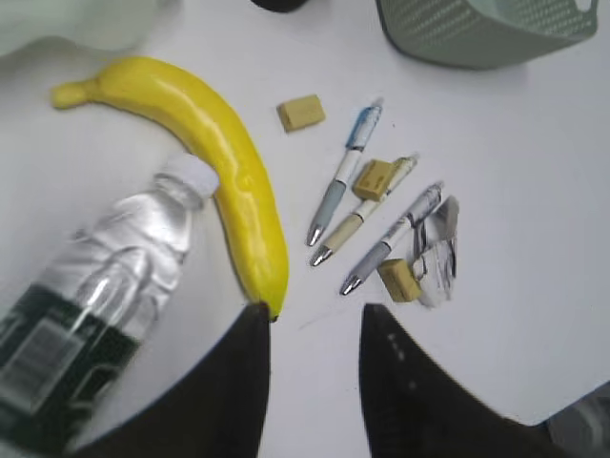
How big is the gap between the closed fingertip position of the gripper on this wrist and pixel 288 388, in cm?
21.0

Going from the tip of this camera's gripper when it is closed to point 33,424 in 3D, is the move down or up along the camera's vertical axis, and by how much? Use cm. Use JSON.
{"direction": "down", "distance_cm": 5.0}

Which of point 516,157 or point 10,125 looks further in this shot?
point 516,157

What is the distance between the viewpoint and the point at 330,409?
325 mm

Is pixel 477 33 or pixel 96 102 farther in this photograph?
pixel 477 33

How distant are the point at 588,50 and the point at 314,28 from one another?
0.450m

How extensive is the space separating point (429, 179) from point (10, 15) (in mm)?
328

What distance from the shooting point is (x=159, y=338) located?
0.275 meters

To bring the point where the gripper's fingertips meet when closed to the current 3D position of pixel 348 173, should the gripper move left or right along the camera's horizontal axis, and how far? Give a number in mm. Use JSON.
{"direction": "right", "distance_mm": 31}

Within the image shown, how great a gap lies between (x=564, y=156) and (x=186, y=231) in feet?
1.552

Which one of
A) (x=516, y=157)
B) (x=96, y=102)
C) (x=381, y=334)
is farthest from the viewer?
(x=516, y=157)

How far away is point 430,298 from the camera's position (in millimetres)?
395

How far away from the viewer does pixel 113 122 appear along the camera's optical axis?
0.287 metres

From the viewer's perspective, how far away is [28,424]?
0.619ft

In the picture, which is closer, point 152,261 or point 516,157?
point 152,261

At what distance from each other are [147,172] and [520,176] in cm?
38.6

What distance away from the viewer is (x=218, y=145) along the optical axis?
0.954 feet

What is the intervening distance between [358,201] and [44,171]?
0.220 meters

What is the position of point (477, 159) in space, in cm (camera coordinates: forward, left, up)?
(46.6, -17.0, 5.0)

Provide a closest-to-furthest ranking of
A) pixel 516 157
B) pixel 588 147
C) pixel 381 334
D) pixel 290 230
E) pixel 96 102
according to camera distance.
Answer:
pixel 381 334
pixel 96 102
pixel 290 230
pixel 516 157
pixel 588 147

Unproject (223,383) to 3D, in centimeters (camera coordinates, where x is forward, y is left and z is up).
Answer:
(8.1, 1.4, -3.0)

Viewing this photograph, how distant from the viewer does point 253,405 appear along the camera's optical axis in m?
0.093

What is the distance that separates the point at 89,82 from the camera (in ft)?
0.912

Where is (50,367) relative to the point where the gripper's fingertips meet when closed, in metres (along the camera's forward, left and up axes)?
(0.080, 0.110, -0.031)

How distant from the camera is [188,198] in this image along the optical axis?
27.1 cm

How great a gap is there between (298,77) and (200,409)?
32.7 cm

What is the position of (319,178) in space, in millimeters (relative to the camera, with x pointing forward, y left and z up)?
(361, -11, 25)
